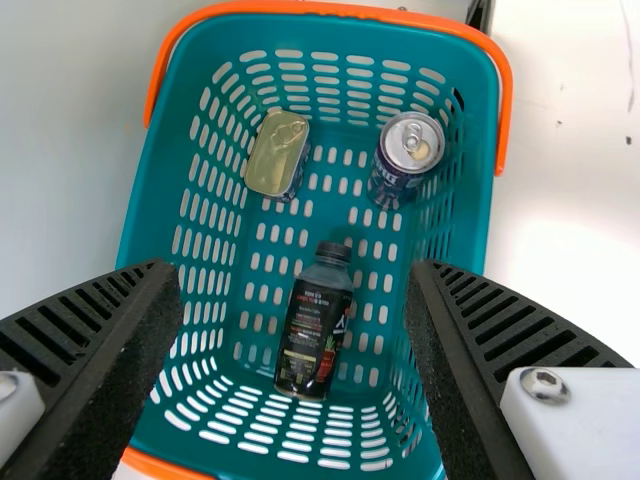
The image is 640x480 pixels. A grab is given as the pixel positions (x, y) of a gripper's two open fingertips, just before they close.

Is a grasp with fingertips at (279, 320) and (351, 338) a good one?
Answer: Yes

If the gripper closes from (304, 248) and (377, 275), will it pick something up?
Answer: No

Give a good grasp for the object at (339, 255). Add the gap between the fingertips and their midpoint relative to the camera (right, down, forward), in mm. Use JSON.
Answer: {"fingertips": [[281, 307], [357, 327]], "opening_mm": 86, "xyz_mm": [-1, 90, 426]}

